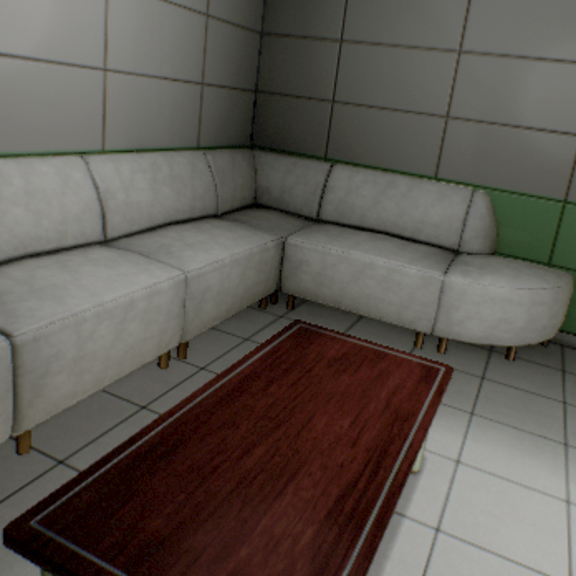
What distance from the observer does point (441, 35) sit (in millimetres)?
3956

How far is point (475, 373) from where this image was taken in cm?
352

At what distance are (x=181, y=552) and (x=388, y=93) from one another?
386 centimetres

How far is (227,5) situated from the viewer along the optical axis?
4.07 m

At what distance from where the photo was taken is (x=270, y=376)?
213 centimetres

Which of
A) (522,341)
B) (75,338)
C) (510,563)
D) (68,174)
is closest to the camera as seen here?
(510,563)

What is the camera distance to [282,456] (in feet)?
5.51

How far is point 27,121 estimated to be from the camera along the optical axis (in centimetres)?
286

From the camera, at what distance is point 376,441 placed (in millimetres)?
1800

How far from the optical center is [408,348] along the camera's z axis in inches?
148

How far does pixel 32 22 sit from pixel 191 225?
1528mm

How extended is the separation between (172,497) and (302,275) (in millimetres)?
2645

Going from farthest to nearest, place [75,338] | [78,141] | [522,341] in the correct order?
[522,341] > [78,141] > [75,338]

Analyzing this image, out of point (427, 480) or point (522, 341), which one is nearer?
point (427, 480)

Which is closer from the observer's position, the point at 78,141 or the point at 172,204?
the point at 78,141

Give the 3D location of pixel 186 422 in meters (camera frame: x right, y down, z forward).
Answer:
(-0.33, 0.43, 1.79)

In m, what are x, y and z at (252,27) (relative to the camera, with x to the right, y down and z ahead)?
(-0.30, -2.26, 4.44)

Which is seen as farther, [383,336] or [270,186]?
[270,186]

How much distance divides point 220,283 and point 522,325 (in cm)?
205

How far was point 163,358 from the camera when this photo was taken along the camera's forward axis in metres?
3.12

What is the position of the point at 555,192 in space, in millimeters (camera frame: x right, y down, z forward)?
(2048, -736, 3891)

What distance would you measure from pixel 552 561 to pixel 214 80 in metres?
3.81

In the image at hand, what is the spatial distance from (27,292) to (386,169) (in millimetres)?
3024
